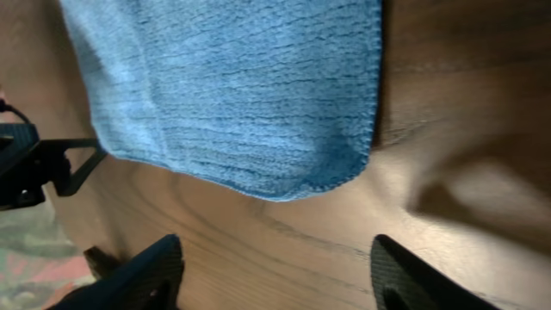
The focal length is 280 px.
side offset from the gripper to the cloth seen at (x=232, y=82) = Left by 2 cm
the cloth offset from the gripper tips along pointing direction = 7 cm
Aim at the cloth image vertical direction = Up
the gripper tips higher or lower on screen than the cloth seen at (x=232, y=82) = Lower
